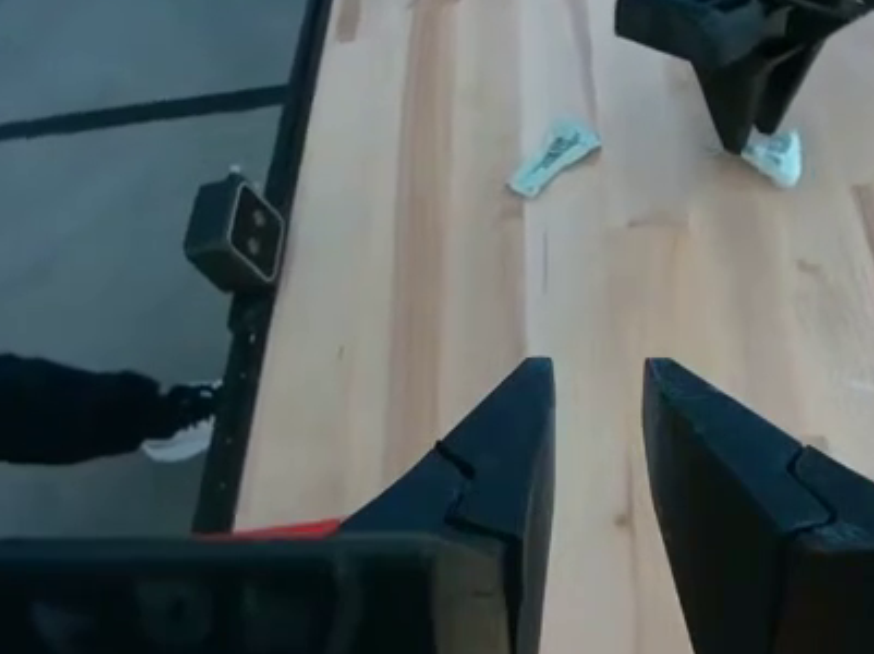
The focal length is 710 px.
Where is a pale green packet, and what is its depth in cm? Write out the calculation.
Location: (572, 140)
Edge pixels: (509, 186), (587, 127)
Apparent span = √((587 − 509)² + (186 − 127)²) = 98 px
Physical span ≈ 5.9 cm
Distance from the camera = focal length × physical span / apparent span = 710 × 5.9 / 98 = 42.7 cm
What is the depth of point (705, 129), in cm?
41.4
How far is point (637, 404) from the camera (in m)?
0.334
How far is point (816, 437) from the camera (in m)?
0.315
